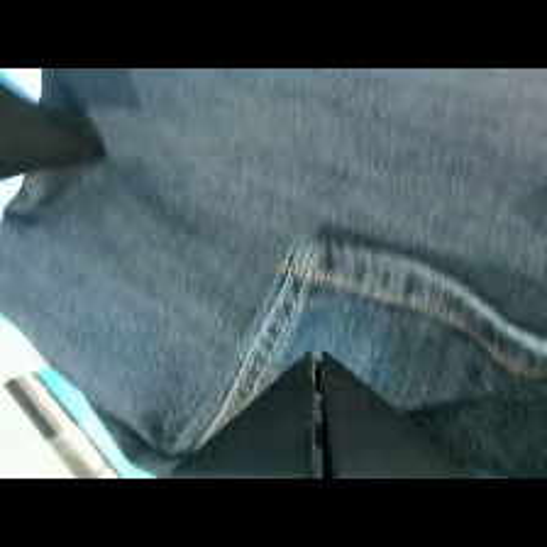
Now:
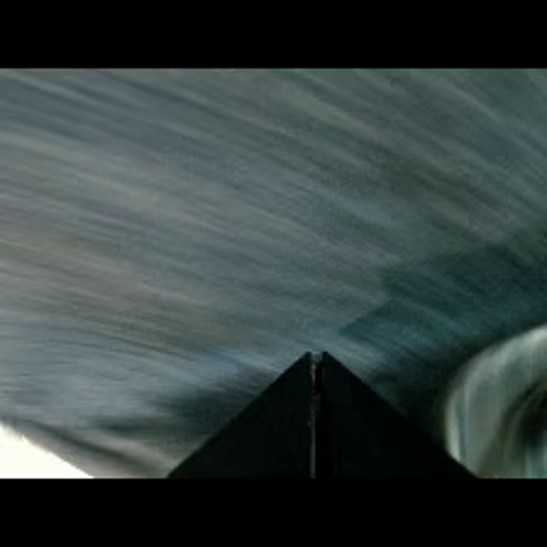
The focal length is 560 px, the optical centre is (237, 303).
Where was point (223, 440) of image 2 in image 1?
on the gripper
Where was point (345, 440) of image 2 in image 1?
on the gripper
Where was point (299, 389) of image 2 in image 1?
on the gripper
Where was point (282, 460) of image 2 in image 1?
on the gripper
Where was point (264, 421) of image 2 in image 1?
on the gripper
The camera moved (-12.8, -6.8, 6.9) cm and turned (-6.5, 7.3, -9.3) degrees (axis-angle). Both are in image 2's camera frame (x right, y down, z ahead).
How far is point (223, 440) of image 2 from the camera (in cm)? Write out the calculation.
In image 1: it moves with the camera, so can't triangulate
Depth ≈ 10.9 cm
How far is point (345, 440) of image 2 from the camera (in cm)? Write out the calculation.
In image 1: it moves with the camera, so can't triangulate
Depth ≈ 11.6 cm
